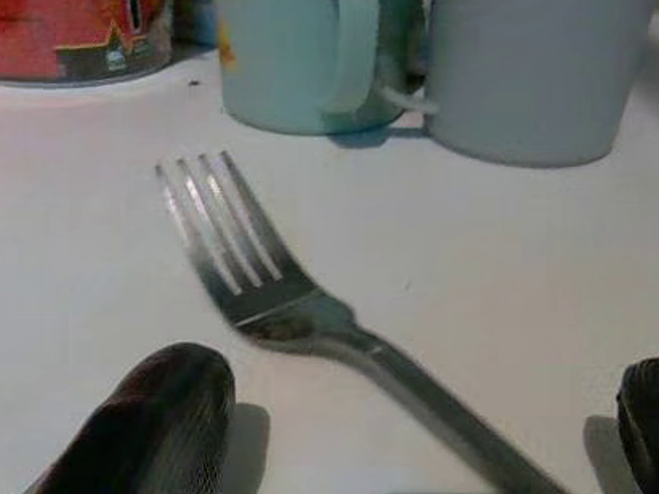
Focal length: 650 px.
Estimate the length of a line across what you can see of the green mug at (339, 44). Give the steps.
Physical size ~ 7.9 cm
Endpoints: (218, 44), (416, 44)
Size in pixels = 416 - 218 = 198 px
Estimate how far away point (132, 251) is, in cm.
17.8
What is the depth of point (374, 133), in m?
0.265
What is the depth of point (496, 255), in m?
0.186
